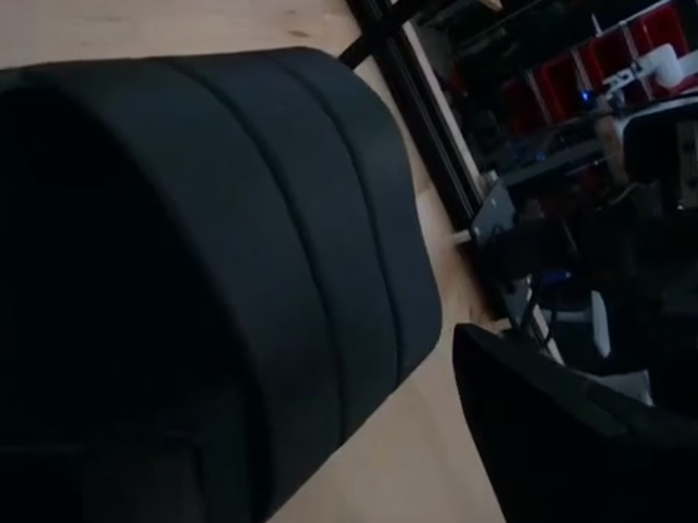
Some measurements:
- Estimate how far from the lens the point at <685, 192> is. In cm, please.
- About 27.9 cm.
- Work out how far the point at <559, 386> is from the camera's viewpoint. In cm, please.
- About 7.5 cm from the camera.
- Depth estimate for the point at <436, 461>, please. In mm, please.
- Roughly 254 mm.
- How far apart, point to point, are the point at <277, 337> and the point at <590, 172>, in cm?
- Close to 236.1 cm.
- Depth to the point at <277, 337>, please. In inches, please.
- I'd say 3.2 in.
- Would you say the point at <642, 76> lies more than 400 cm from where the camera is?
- no
